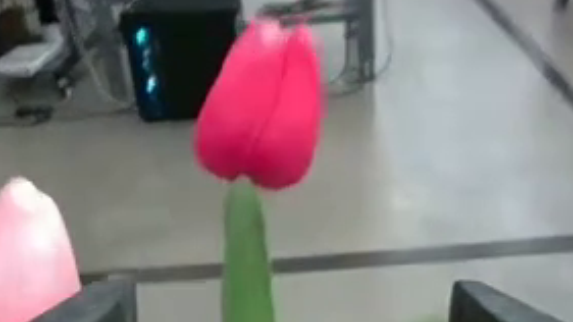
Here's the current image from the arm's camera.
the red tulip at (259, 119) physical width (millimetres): 26
